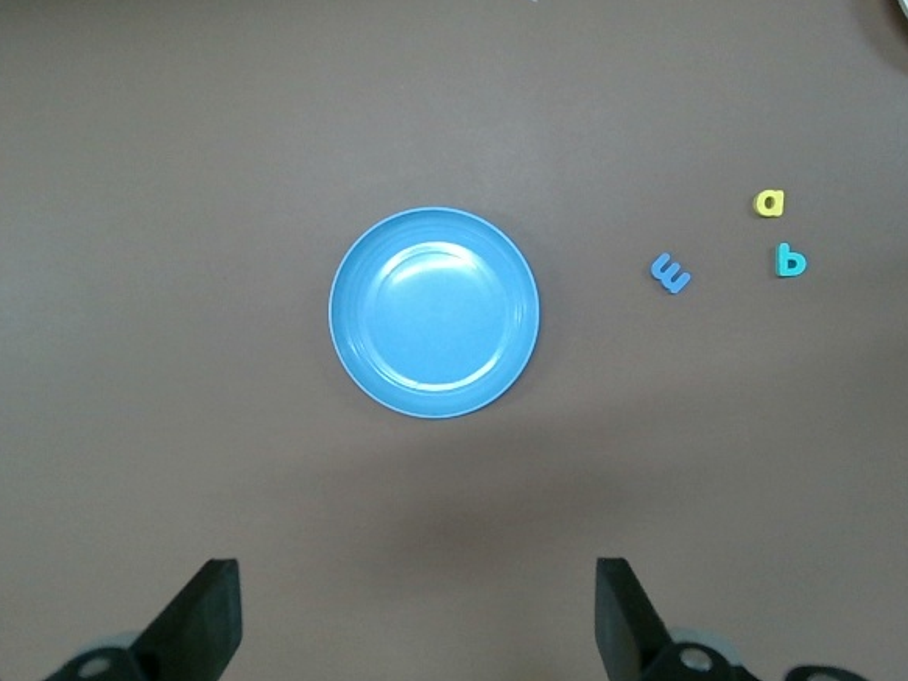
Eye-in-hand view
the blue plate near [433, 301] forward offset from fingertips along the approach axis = 42.6 centimetres
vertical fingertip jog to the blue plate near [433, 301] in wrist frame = Up 6.5 centimetres
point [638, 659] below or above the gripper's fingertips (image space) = Below
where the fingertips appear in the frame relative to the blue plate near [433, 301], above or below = Below
